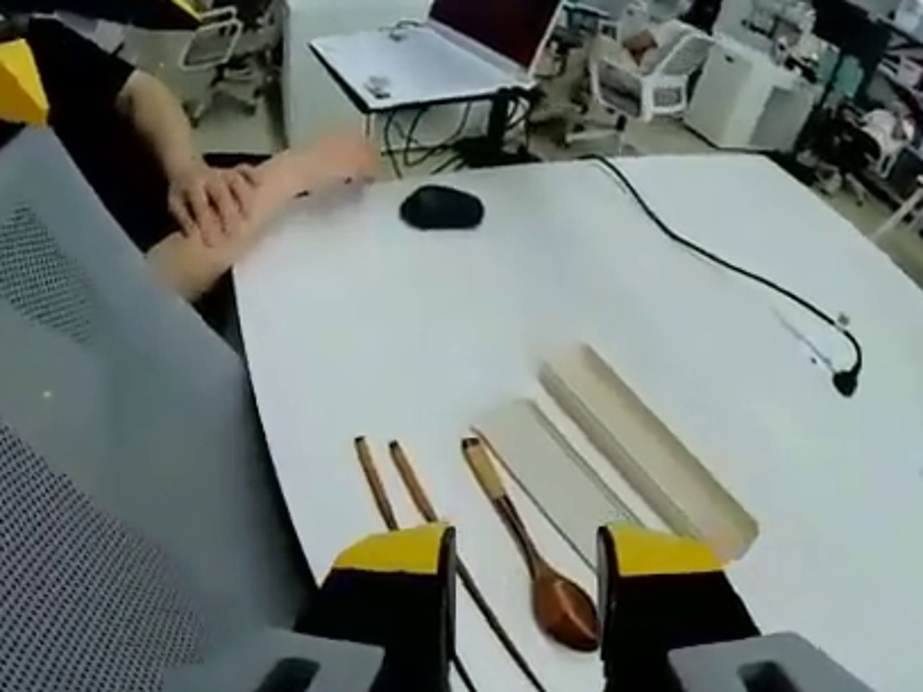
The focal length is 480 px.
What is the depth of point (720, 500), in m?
0.344
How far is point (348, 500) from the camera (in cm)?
31.1
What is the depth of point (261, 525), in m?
0.299
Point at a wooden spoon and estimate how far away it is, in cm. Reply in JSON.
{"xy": [565, 611], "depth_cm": 27.5}
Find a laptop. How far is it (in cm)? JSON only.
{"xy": [479, 44], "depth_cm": 70.5}
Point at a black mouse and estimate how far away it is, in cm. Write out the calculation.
Pixel: (434, 209)
Edges: (402, 206), (481, 206)
Apparent size = 481 - 402 = 79 px
True size ≈ 9.7 cm
Depth = focal length × true size / apparent size = 480 × 9.7 / 79 = 58.9 cm
